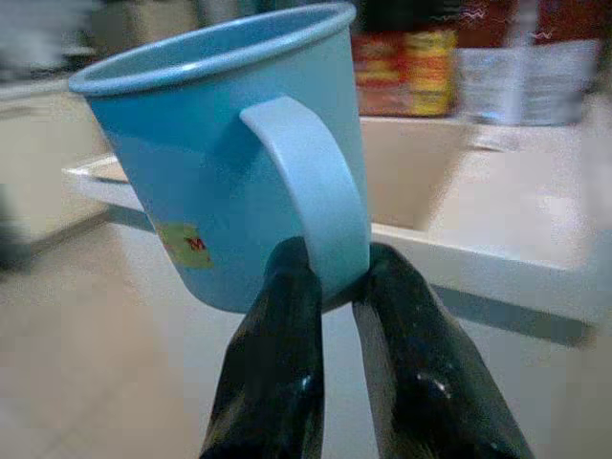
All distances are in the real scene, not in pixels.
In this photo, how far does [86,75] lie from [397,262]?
0.110 meters

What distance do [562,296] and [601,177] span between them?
12.2 cm

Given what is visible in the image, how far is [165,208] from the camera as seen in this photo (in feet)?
0.377

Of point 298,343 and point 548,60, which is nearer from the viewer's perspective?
point 298,343

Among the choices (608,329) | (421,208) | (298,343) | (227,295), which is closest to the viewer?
(298,343)

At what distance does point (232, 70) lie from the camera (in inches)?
3.35

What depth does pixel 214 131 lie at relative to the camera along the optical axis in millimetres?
92

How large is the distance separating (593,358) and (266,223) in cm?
21.9

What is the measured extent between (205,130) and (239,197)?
0.021m

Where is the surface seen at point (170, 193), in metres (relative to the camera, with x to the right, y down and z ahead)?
(-0.038, -0.009, 0.109)

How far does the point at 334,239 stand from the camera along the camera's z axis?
75 millimetres

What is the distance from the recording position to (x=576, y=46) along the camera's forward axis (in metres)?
0.406

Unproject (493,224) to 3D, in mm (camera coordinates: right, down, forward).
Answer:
(125, -2, 256)

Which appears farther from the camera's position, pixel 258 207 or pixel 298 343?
pixel 258 207

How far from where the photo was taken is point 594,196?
10.32 inches

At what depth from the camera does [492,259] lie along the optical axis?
22.7cm

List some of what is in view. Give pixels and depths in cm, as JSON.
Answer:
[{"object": "cup", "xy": [225, 154], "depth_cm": 9.6}]

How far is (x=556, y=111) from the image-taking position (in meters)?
0.438
